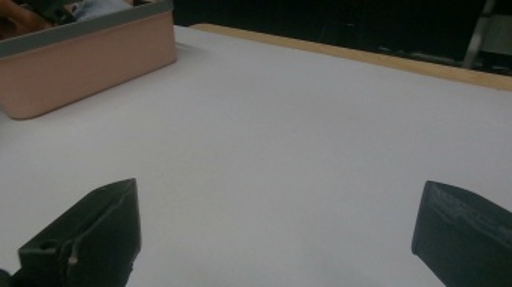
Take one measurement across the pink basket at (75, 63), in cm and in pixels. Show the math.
Actual size ≈ 8.7 cm
Edges: (62, 25), (77, 100)
Size in the image = √((77 - 62)² + (100 - 25)²) = 76 px
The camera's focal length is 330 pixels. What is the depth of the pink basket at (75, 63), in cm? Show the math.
Depth = focal length × actual size / size in the image = 330 × 8.7 / 76 = 37.8 cm
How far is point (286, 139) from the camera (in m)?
0.31
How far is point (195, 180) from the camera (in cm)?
27.5
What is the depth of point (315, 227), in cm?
22.4
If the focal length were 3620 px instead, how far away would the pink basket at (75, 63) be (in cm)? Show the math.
Depth = focal length × actual size / size in the image = 3620 × 8.7 / 76 = 414.4 cm
